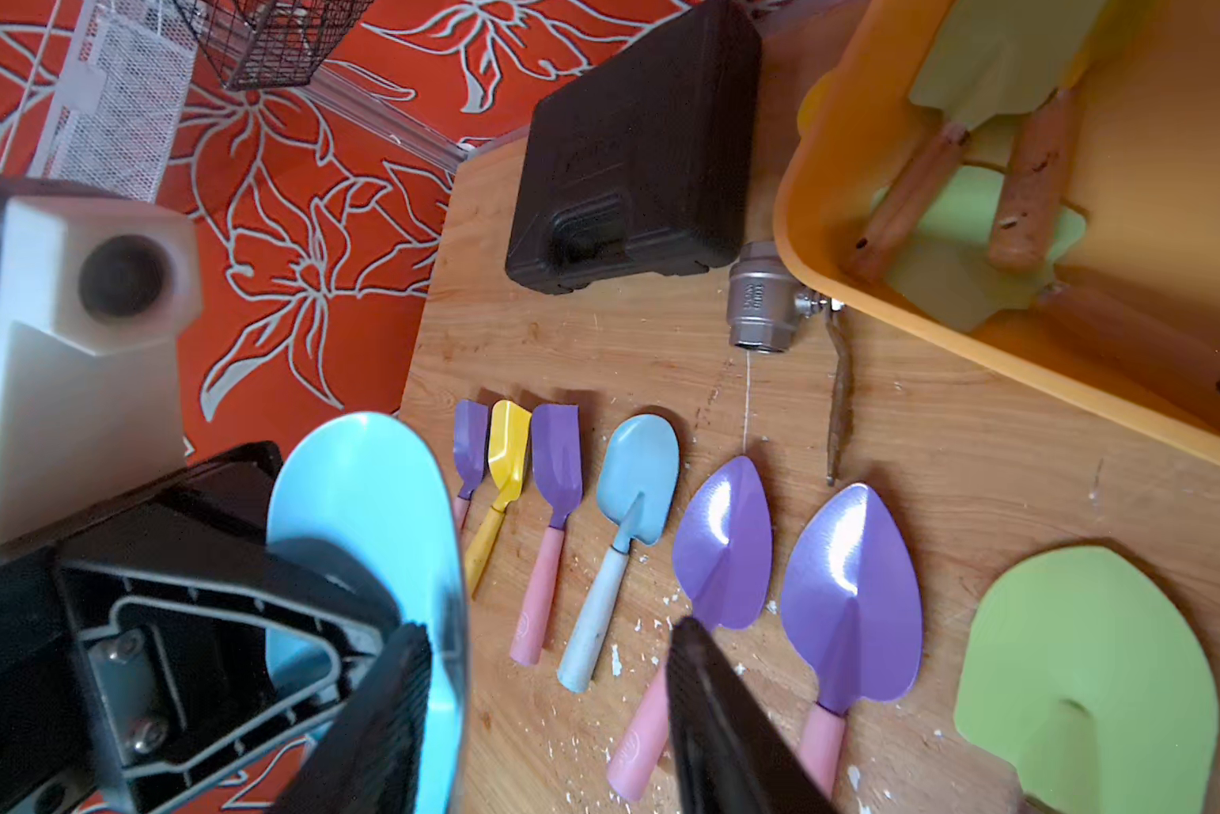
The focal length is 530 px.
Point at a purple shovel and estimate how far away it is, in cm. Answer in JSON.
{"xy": [854, 623], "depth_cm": 28.6}
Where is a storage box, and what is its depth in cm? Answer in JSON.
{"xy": [1154, 138], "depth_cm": 24.2}
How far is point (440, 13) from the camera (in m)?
0.56
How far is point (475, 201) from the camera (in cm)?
75.7
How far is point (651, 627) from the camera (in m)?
0.39
